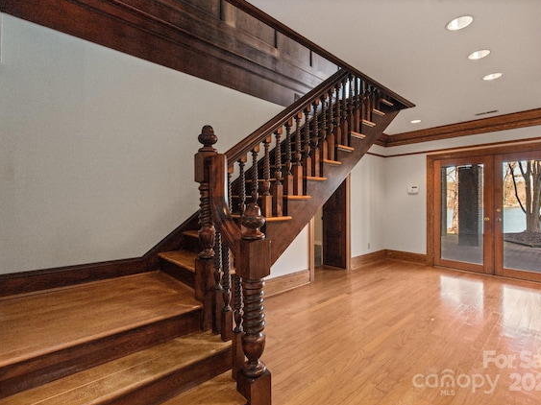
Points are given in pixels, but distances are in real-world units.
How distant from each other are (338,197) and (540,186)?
10.1 ft

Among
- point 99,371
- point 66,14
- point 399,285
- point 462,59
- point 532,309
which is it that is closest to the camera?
point 99,371

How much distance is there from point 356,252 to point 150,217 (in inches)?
156

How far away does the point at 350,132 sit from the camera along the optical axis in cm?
292

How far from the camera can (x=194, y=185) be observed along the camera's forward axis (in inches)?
116

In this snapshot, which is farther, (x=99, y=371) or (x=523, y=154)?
(x=523, y=154)

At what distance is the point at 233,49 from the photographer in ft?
10.3

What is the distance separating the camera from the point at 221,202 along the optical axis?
167 cm

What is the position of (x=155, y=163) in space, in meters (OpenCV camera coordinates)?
(-1.11, -0.38, 2.66)

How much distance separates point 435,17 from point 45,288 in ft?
11.7

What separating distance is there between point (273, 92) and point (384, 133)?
3138mm

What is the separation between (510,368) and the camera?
2135 millimetres

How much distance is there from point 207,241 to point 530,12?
283 cm

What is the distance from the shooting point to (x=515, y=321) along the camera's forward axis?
2.89 metres

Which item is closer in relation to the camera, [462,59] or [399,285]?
[462,59]

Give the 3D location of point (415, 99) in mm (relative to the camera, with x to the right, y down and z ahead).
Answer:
(1970, -1404, 3694)

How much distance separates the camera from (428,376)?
203cm

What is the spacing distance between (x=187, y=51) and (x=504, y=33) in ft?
9.34

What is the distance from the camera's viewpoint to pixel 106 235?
239 cm

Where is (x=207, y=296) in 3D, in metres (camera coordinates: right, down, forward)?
(-0.41, 0.61, 1.79)

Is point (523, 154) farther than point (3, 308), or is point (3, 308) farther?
point (523, 154)

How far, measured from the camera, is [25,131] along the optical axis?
2042 mm

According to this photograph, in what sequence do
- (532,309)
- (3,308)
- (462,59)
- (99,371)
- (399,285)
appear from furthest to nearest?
1. (399,285)
2. (532,309)
3. (462,59)
4. (3,308)
5. (99,371)
